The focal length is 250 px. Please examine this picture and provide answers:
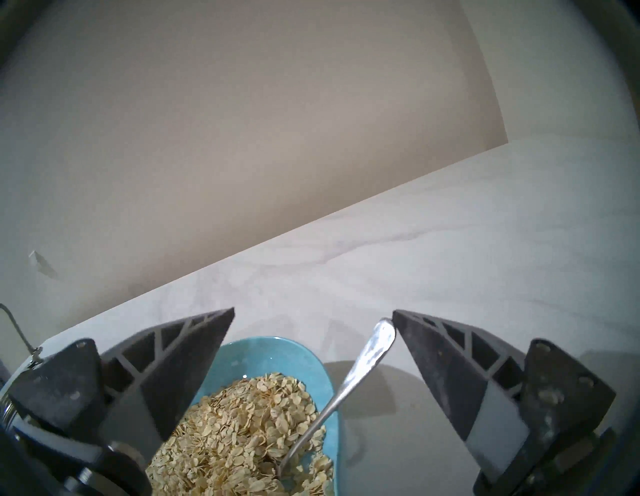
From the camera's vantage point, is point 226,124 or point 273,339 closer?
point 273,339

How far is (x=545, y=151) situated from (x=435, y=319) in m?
0.680

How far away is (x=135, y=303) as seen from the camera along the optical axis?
2.516 feet

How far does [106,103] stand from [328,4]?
84.7cm

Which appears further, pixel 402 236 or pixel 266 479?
pixel 402 236

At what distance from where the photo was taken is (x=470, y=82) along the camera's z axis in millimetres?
721

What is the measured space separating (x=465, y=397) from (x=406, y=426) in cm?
11.2

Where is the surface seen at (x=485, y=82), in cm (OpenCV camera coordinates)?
(59.2, -56.7, 71.7)

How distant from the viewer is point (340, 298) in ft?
1.035

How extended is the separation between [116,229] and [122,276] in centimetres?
21.7

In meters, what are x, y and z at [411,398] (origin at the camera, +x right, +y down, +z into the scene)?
(0.068, 0.109, 0.159)

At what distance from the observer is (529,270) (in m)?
0.211

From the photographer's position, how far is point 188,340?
7.5cm

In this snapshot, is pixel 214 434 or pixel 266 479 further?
pixel 214 434

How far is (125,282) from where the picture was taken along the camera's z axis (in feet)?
3.208

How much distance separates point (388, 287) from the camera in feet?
0.968

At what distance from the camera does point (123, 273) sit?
96.3cm
